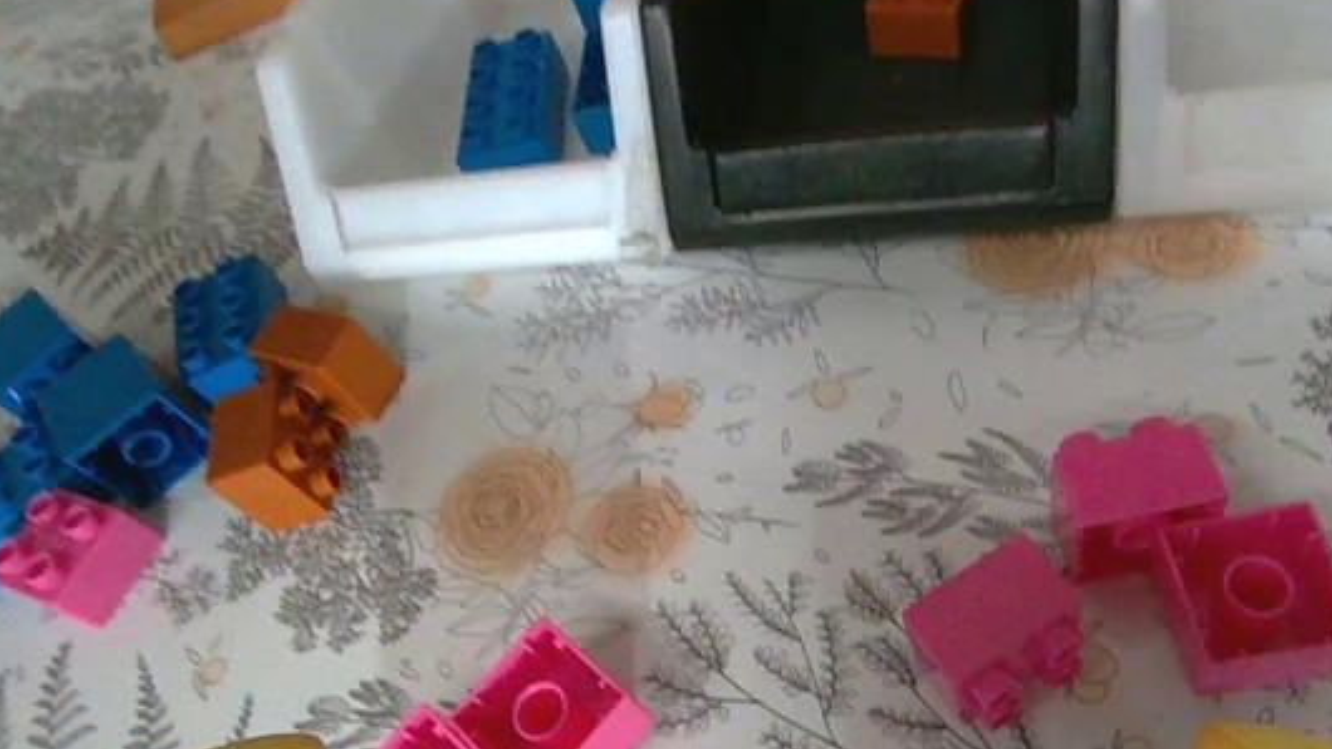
Input: Panning a tight window horizontally from the orange-brown lego at (325, 350) toward the orange-brown brick at (918, 3): is that a pan to the right or left? Format: JSON
Output: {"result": "right"}
Input: Consider two statements: the pink brick at (996, 632) is to the right of the orange-brown lego at (325, 350), and the pink brick at (996, 632) is to the left of the orange-brown lego at (325, 350). Which statement holds, the first claim or the second claim? Format: JSON
Output: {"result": "the first claim"}
Input: In a depth map from this camera where larger values mean farther, would the pink brick at (996, 632) have a larger value than the orange-brown brick at (918, 3)? Format: JSON
Output: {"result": "no"}
Input: Suppose scene points in front of the lens get negative z values. Which object's z is the maximum of the two, the orange-brown brick at (918, 3) or the pink brick at (996, 632)? Format: JSON
Output: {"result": "the pink brick"}
